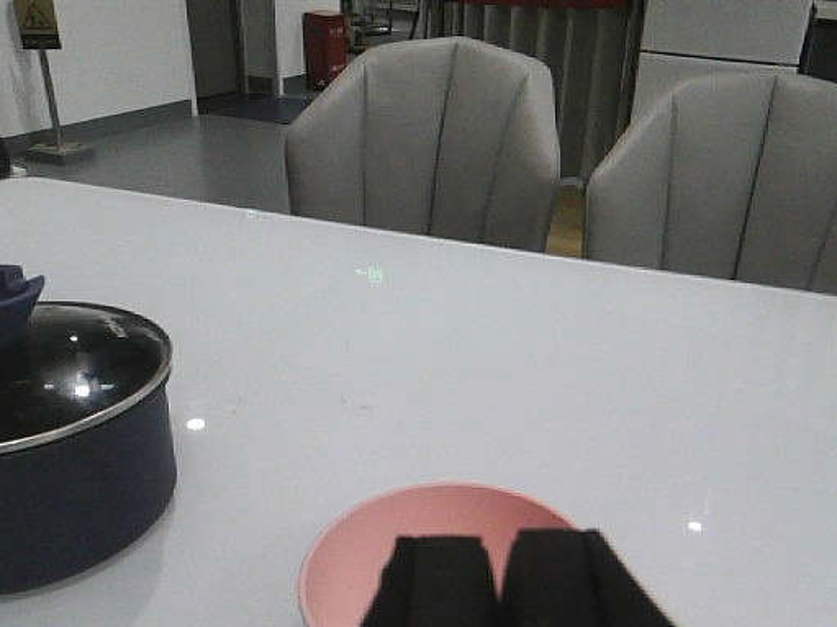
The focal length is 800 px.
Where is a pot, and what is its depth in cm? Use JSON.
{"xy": [67, 457], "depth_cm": 38.8}
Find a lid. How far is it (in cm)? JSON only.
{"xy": [85, 360], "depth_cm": 42.9}
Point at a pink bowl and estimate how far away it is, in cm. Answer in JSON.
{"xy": [344, 563], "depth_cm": 39.0}
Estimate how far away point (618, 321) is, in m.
0.764
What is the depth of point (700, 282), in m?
0.865
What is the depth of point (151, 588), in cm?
42.3
